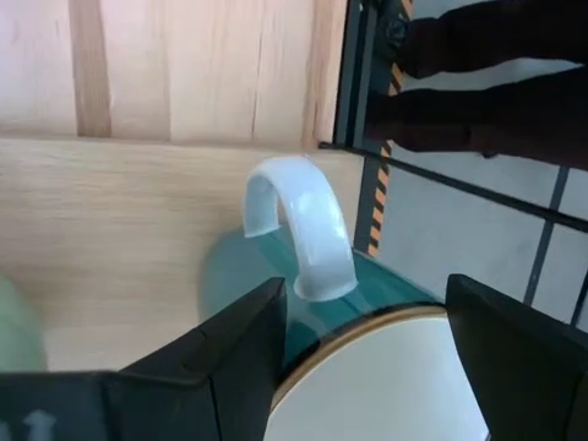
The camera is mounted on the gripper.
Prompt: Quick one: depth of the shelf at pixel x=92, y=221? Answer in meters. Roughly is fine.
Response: Approximately 0.18m.

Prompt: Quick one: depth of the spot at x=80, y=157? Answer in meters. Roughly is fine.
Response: Approximately 0.17m.

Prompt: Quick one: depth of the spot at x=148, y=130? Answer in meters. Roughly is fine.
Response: Approximately 0.22m.

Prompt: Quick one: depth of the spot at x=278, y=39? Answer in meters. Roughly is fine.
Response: Approximately 0.23m.

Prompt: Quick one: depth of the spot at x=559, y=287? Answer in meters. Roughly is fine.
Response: Approximately 1.65m.

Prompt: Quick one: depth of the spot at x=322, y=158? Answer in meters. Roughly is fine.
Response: Approximately 0.21m.

